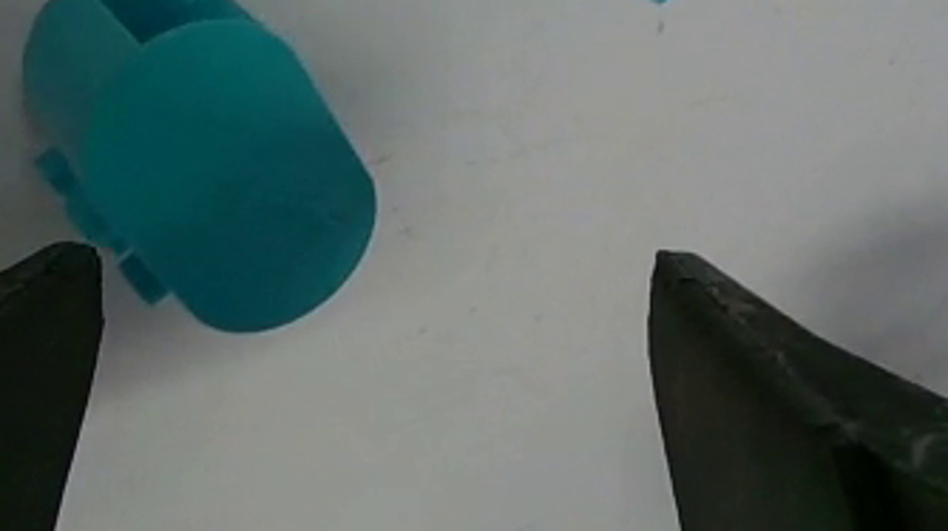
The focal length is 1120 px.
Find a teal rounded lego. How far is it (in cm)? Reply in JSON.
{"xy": [200, 160], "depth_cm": 17.1}
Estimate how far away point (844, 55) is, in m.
0.31
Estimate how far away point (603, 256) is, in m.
0.29
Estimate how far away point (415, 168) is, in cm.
24.1
